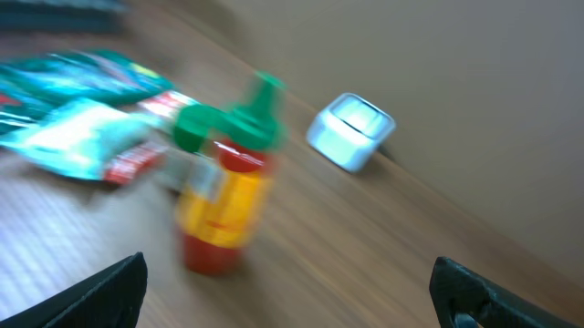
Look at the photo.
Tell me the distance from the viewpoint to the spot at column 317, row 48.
Around 637 millimeters.
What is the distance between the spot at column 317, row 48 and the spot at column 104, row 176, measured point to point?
Best guess: 498 millimeters.
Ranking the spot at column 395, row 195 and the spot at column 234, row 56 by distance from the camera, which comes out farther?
The spot at column 234, row 56 is the farther one.
